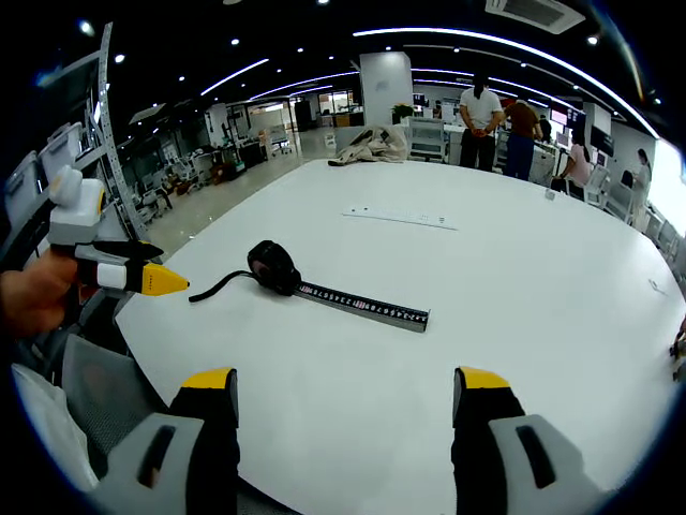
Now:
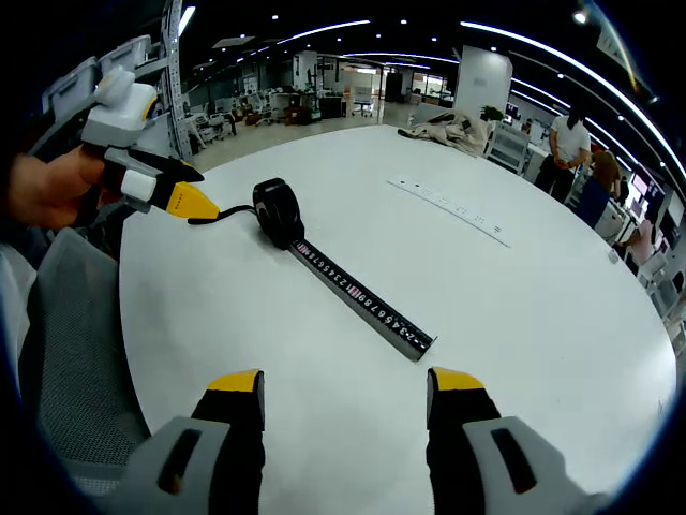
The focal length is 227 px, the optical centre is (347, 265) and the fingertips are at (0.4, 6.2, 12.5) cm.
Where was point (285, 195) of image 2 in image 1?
[278, 252]
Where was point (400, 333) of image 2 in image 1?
[404, 317]
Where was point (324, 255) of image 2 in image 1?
[325, 288]
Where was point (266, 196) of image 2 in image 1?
[264, 258]
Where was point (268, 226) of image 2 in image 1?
[269, 282]
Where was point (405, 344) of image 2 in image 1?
[411, 324]
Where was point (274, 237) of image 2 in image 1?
[278, 288]
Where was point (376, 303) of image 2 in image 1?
[379, 305]
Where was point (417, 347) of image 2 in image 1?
[420, 322]
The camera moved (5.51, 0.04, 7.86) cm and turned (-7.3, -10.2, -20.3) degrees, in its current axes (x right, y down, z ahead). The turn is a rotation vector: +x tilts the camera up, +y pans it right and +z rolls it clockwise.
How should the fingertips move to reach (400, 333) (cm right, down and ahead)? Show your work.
Same point in image 1: (404, 317)
Lens distortion: small
Without the rotation = (404, 317) rotated by (7.3, 10.2, 20.3) degrees = (429, 314)
Shift in x = 429 − 400 = 29 px
Pixels from centre = 429 − 347 = 82 px
Depth = (focal length × move right − pixels from centre × move ahead) / shift = (227 × 5.51 − 82 × 7.86) / 29 = (1250.77 − 644.52) / 29 = 606.25 / 29 = 20.9 cm
Right of the camera ≈ 5.1 cm
Down from the camera ≈ 6.6 cm
Offset = (right, down, depth) − fingertips = (5.1, 6.6, 20.9) − (0.4, 6.2, 12.5) = (4.7, 0.4, 8.4) cm
If I closed now, would that point be between the fingertips? no
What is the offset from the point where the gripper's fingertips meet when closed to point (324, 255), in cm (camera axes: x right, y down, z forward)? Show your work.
Same point in image 1: (325, 288)
Lens distortion: small
Without the rotation = (325, 288) rotated by (7.3, 10.2, 20.3) degrees = (363, 258)
Shift in x = 363 − 324 = 39 px
Pixels from centre = 363 − 347 = 16 px
Depth = (focal length × move right − pixels from centre × move ahead) / shift = (227 × 5.51 − 16 × 7.86) / 39 = (1250.77 − 125.76) / 39 = 1125.01 / 39 = 28.8 cm
Right of the camera = (x − centre x) × depth / focal length = (324 − 347) × 28.8 / 227 = -2.9 cm
Down from the camera = (y − centre y) × depth / focal length = (255 − 265) × 28.8 / 227 = -1.3 cm
Offset = (right, down, depth) − fingertips = (-2.9, -1.3, 28.8) − (0.4, 6.2, 12.5) = (-3.3, -7.5, 16.3) cm
If I closed now, would that point be between the fingertips? no
